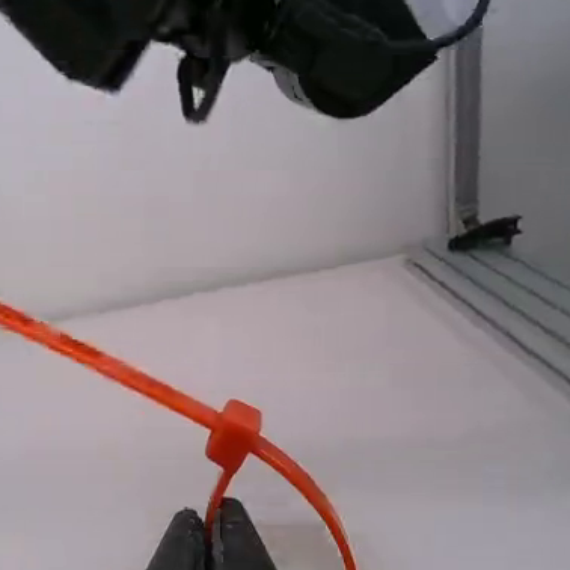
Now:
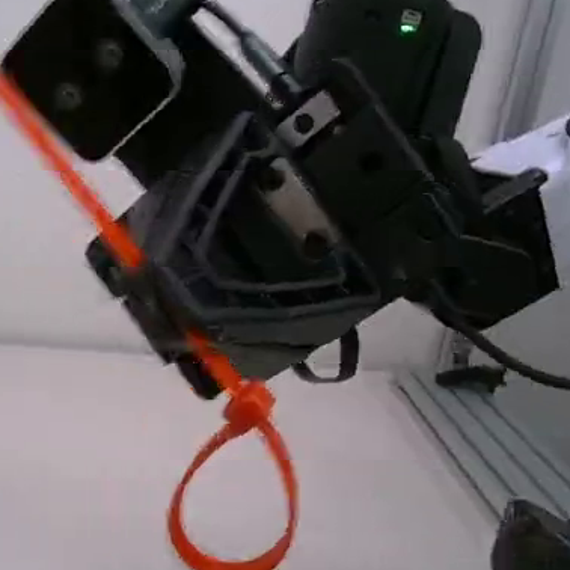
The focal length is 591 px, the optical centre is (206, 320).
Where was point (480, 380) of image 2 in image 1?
[495, 236]
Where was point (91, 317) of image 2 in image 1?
[93, 281]
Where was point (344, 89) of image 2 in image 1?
moved
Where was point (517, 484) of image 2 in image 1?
[552, 322]
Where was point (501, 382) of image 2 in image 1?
[516, 231]
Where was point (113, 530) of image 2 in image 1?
[160, 467]
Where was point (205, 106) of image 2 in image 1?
moved
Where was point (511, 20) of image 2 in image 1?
out of view
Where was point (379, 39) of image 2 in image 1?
out of view
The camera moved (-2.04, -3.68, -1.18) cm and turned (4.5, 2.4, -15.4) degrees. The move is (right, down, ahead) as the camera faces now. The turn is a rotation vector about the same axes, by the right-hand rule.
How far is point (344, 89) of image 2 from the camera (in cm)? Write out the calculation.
Same point in image 1: it moved, so can't triangulate
Estimated depth ≈ 17.5 cm
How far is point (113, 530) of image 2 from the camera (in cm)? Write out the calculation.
Same point in image 1: (160, 467)
Lens distortion: small
Corrected for the turn = (160, 467) rotated by (-4.5, -2.4, 15.4) degrees = (89, 496)
Parallax in y = 496 - 530 = -34 px
Pixels from centre = 496 - 320 = 176 px
Depth = (focal length · move down - pixels from centre · move ahead) / parallax = (591 · (-3.68) - 176 · (-1.18)) / (-34) = (-2174.88 - (-207.68)) / (-34) = -1967.2 / (-34) = 57.9 cm
